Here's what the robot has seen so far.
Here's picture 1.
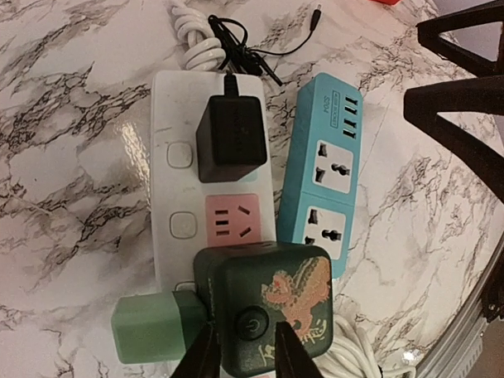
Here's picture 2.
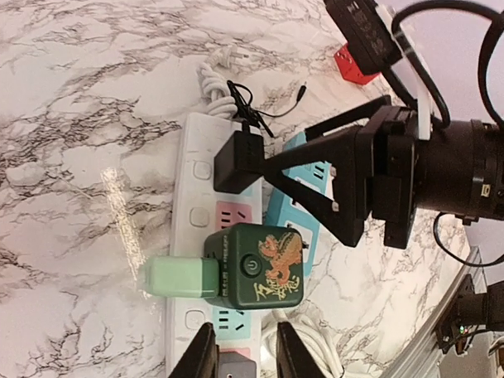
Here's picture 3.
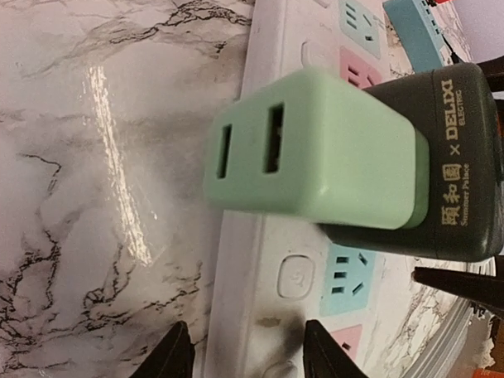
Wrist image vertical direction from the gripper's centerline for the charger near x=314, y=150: Up.
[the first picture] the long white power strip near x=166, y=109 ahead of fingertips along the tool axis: 4in.
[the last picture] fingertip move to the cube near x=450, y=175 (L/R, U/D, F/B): 2in to the right, 3in up, 0in back.
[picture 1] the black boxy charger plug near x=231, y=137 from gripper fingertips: 3in.
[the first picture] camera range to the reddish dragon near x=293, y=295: 4in.
